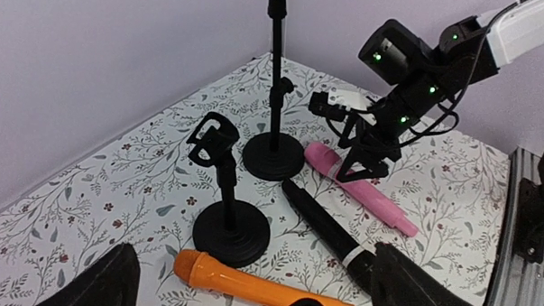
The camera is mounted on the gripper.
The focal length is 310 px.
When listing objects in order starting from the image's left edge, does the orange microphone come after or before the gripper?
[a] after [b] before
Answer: b
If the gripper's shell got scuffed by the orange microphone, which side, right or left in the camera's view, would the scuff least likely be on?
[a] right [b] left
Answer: a
